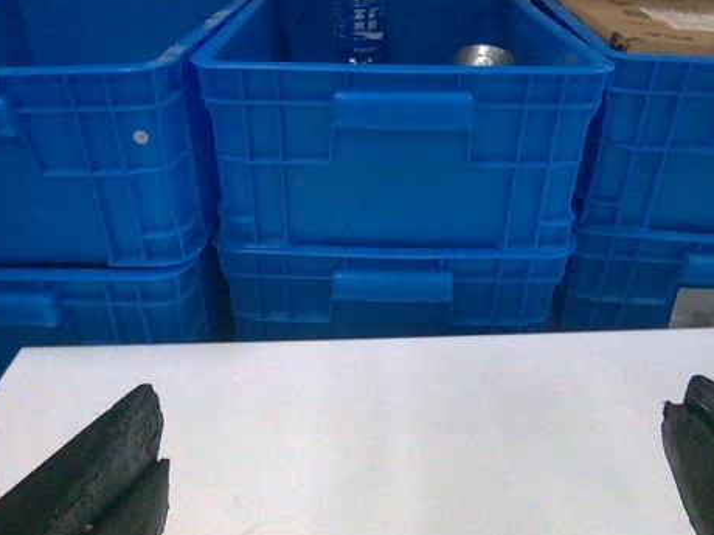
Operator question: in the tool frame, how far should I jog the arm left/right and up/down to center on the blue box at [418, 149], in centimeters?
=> 3.3 centimeters to the right, then 11.0 centimeters down
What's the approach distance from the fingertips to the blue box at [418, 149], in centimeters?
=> Roughly 38.5 centimeters
